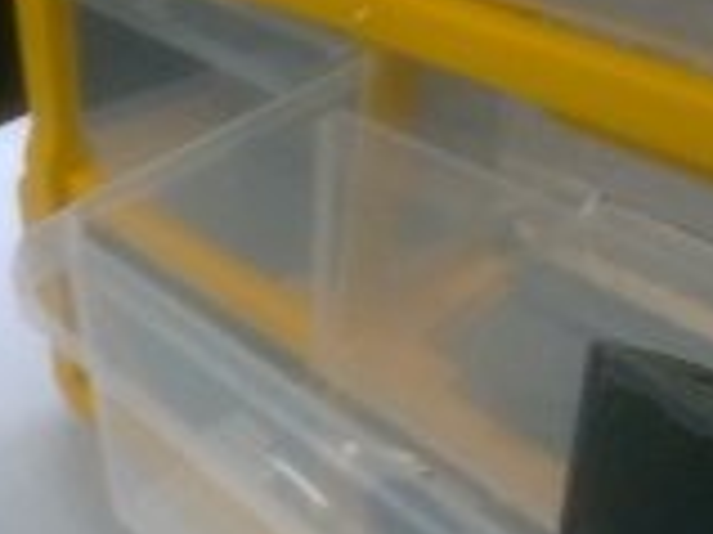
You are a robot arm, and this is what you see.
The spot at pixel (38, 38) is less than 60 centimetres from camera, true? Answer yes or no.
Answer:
yes
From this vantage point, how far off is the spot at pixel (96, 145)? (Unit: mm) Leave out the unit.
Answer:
315
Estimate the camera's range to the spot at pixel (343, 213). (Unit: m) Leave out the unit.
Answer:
0.218
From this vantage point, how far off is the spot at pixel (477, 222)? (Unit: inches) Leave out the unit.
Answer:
7.9
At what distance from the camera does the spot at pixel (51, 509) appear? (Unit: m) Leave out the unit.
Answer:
0.351
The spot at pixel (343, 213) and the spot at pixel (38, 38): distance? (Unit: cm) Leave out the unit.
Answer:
13.8
